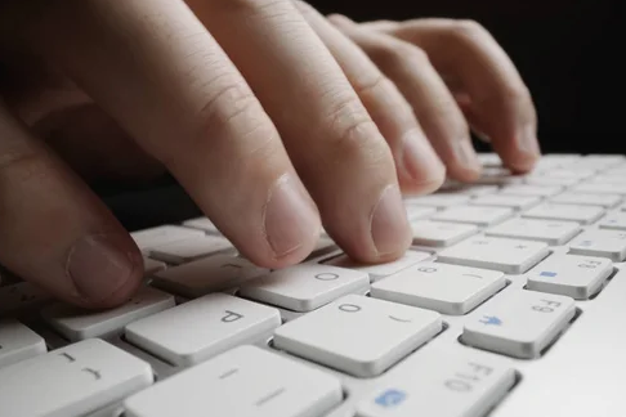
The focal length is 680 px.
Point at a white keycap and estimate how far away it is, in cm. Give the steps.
Pixel: (358, 333)
Edges: (275, 340), (441, 327)
Size in the image = √((441 - 275)² + (340 - 327)²) = 167 px
Physical size ≈ 1.8 cm
Distance = focal length · physical size / size in the image = 680 · 1.8 / 167 = 7.3 cm
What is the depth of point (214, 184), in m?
0.097
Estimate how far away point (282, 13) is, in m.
0.115
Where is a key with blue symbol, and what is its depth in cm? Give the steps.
Pixel: (518, 322)
Edges: (460, 337), (575, 310)
Size in the image = √((575 - 460)² + (337 - 310)²) = 118 px
Physical size ≈ 1.3 cm
Distance = focal length · physical size / size in the image = 680 · 1.3 / 118 = 7.5 cm
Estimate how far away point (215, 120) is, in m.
0.096
